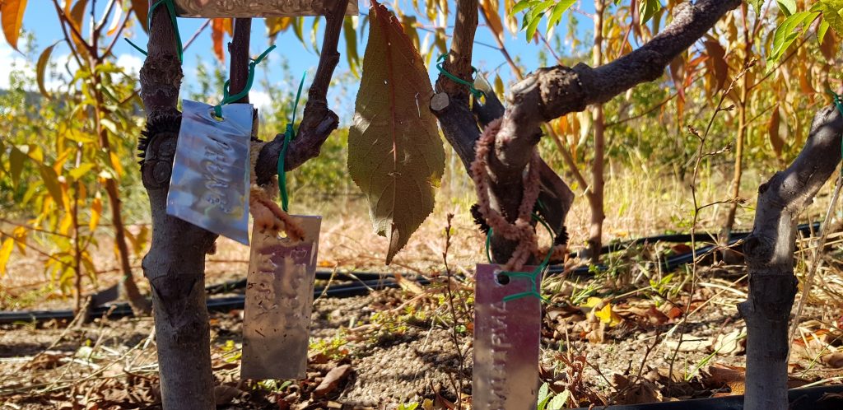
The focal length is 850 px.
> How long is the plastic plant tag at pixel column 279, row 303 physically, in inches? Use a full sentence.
End to end, the plastic plant tag at pixel column 279, row 303 spans about 3.6 inches.
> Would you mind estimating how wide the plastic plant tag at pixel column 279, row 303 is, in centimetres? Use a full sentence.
The plastic plant tag at pixel column 279, row 303 is roughly 3.7 centimetres across.
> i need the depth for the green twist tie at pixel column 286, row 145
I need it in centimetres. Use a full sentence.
The distance between the lens and the green twist tie at pixel column 286, row 145 is 44.2 centimetres.
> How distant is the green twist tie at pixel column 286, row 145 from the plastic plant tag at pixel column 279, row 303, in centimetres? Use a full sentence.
From the plastic plant tag at pixel column 279, row 303 to the green twist tie at pixel column 286, row 145 it is 9.5 centimetres.
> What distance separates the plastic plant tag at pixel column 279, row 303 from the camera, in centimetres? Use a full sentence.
Seen from the camera, the plastic plant tag at pixel column 279, row 303 lies at a depth of 48.0 centimetres.
